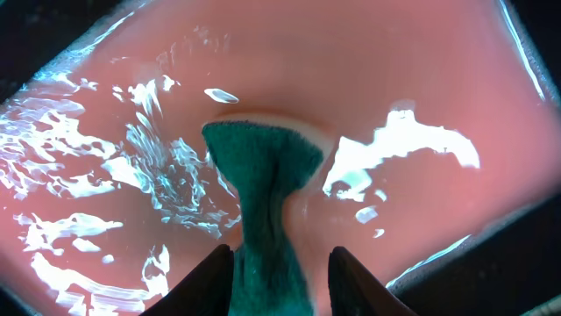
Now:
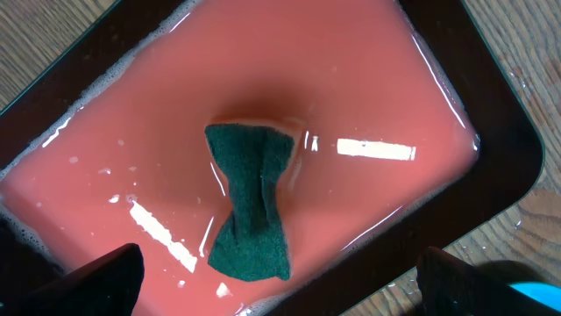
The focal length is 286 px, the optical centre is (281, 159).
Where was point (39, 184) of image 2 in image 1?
out of view
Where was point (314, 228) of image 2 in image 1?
hidden
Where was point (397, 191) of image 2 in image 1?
[458, 215]
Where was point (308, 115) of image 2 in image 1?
[347, 115]
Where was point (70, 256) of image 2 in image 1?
[31, 289]
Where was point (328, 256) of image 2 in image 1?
hidden
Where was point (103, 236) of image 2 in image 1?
[74, 264]
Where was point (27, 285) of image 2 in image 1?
out of view
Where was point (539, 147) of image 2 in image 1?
out of view
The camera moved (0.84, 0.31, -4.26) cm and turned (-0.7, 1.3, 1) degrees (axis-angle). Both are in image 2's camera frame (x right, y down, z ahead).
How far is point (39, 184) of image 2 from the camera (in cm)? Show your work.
Same point in image 1: out of view, so can't triangulate
Depth: about 17.2 cm
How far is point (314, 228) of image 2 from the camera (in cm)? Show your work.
Same point in image 1: hidden, so can't triangulate
Depth: about 18.4 cm
